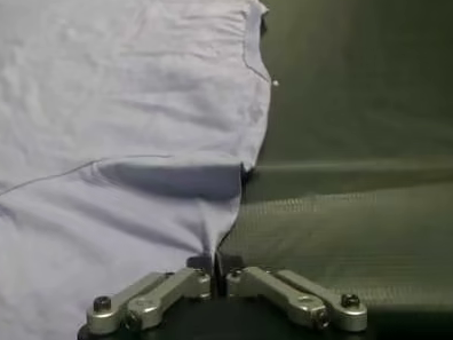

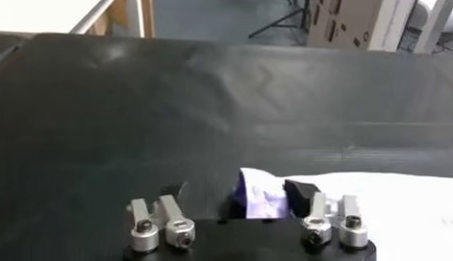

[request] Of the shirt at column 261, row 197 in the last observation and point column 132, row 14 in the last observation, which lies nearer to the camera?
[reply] That's the shirt at column 261, row 197 in the last observation.
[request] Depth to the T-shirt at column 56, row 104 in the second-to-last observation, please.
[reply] The camera is 0.341 metres from the T-shirt at column 56, row 104 in the second-to-last observation.
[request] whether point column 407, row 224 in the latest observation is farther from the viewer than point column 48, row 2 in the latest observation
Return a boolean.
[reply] False
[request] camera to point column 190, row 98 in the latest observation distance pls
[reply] Maybe 0.314 metres.
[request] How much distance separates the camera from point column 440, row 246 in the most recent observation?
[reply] 0.203 metres, roughly.
